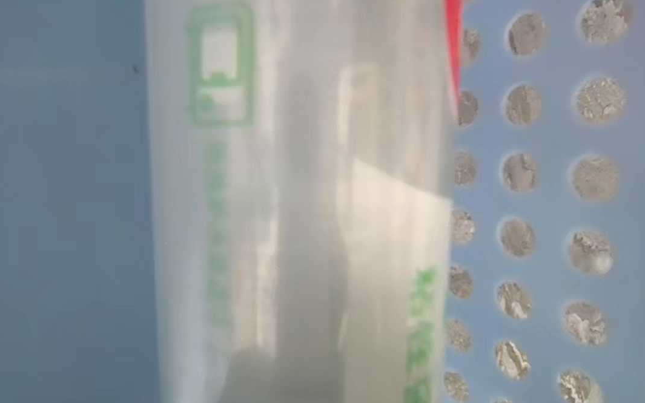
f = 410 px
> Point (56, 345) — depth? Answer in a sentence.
The scene depth at point (56, 345) is 9.2 cm.
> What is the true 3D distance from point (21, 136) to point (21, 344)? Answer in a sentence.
The direct distance between point (21, 136) and point (21, 344) works out to 4.4 cm.
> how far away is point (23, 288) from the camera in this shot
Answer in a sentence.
The z-distance from the camera to point (23, 288) is 8.7 cm.
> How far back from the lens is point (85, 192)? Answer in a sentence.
Looking through the camera, point (85, 192) is about 9.2 cm away.
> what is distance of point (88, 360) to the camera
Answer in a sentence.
Measured from the camera, point (88, 360) is 9.7 cm away.
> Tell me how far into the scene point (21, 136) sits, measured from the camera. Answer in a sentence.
In camera coordinates, point (21, 136) has a depth of 8.3 cm.
